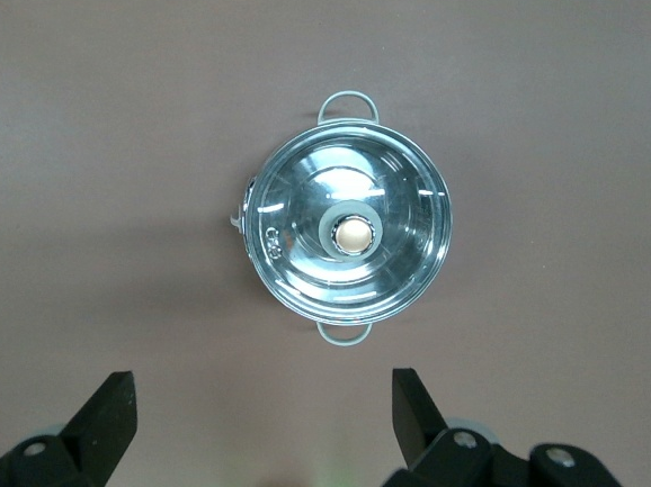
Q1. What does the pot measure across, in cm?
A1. 24.3 cm

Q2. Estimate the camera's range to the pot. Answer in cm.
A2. 46.1 cm

